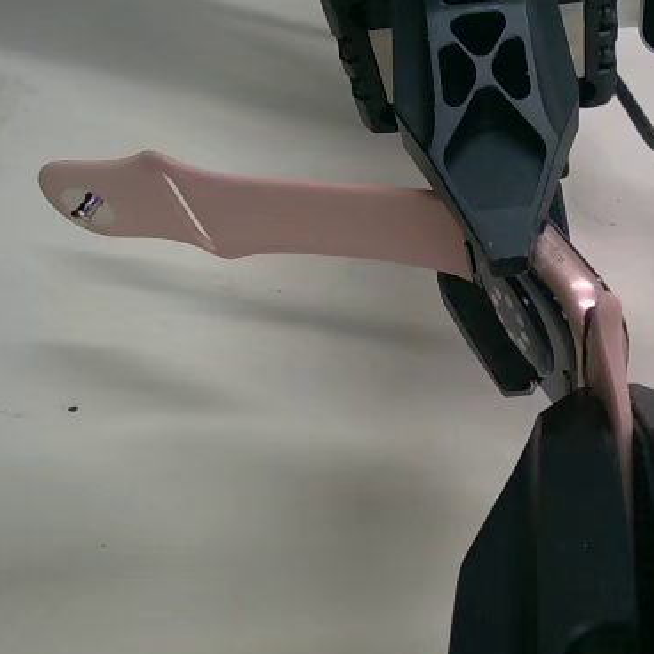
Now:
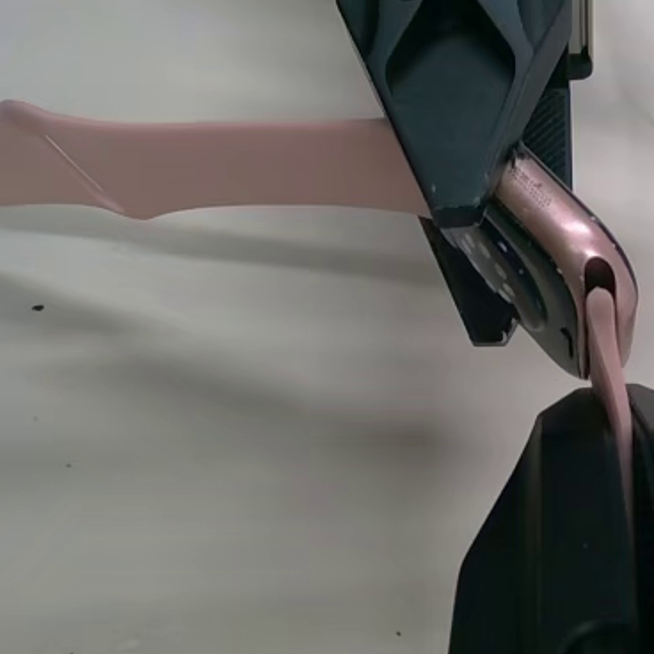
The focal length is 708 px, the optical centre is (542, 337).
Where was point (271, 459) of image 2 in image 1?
[276, 533]
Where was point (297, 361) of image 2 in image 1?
[296, 445]
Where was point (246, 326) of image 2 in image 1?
[249, 416]
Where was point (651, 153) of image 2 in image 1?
[598, 248]
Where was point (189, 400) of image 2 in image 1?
[202, 484]
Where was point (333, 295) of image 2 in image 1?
[325, 386]
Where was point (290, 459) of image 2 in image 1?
[294, 532]
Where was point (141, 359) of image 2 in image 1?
[158, 450]
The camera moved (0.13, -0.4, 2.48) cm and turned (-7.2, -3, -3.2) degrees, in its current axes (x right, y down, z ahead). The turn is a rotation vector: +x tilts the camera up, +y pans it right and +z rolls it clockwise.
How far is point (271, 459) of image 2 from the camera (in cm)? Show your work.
Match in image 1: (276, 533)
Lens distortion: small
Without the rotation = (276, 533) rotated by (7.2, 3, 3.2) degrees = (316, 424)
Parallax in x = 316 - 271 = 45 px
Pixels from centre = 316 - 542 = -226 px
Depth = (focal length · move right - pixels from centre · move ahead) / parallax = (708 · 0.13 - (-226) · 2.48) / 45 = (92.04 - (-560.48)) / 45 = 652.52 / 45 = 14.5 cm
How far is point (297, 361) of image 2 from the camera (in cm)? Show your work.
Match in image 1: (296, 445)
Lens distortion: small
Without the rotation = (296, 445) rotated by (7.2, 3, 3.2) degrees = (336, 342)
Parallax in x = 336 - 297 = 39 px
Pixels from centre = 336 - 542 = -206 px
Depth = (focal length · move right - pixels from centre · move ahead) / parallax = (708 · 0.13 - (-206) · 2.48) / 39 = (92.04 - (-510.88)) / 39 = 602.92 / 39 = 15.5 cm
